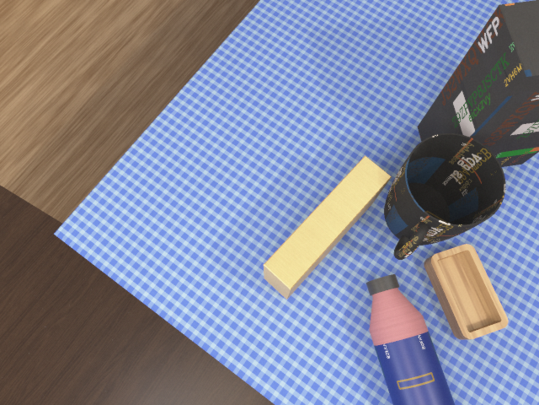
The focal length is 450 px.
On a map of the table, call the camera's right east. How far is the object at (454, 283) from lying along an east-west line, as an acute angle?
72 deg.
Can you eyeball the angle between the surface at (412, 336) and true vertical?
82 deg.
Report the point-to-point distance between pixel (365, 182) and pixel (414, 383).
18 cm.
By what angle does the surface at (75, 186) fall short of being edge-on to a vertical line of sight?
0 deg.
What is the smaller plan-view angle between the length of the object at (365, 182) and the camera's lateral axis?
47 deg.
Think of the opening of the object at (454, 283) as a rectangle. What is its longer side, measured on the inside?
7 cm.
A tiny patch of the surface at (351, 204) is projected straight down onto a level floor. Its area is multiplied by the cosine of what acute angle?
0 deg.
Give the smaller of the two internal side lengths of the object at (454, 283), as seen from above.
4 cm.
